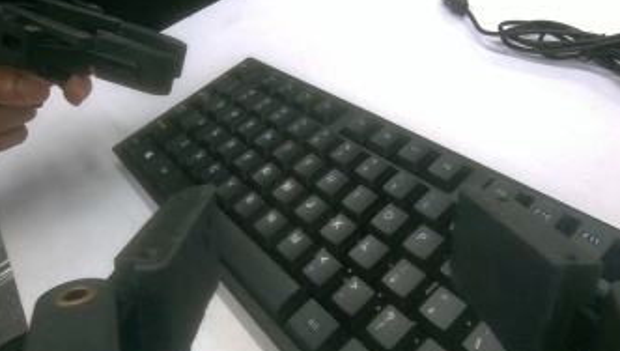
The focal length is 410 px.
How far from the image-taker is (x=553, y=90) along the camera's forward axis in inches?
10.09

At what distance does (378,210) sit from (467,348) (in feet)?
0.24

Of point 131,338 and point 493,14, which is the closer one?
point 131,338

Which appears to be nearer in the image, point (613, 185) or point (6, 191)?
point (613, 185)

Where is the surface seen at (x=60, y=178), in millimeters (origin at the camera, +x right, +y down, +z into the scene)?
(-184, 2, 293)

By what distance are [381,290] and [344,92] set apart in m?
0.17

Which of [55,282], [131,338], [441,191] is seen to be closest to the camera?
[131,338]

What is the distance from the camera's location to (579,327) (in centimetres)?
6.8

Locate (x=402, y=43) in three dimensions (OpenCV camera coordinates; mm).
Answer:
(74, -105, 329)

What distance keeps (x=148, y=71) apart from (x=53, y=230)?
126 mm

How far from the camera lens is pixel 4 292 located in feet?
3.41

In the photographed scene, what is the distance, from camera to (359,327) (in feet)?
0.52

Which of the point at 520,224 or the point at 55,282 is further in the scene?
the point at 55,282

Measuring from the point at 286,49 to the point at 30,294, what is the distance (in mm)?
264

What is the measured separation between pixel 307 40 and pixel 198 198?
0.984ft

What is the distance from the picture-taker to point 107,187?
27.5 centimetres

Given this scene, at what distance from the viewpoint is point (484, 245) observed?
0.09 meters

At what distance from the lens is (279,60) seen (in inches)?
13.76

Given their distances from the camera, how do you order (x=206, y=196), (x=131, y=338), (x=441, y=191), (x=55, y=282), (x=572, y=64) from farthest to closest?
1. (x=572, y=64)
2. (x=55, y=282)
3. (x=441, y=191)
4. (x=206, y=196)
5. (x=131, y=338)

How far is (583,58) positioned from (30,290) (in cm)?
36.6

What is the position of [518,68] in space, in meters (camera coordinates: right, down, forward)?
(0.140, -0.072, 0.279)

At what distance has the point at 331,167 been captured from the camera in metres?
0.22

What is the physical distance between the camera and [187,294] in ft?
0.26
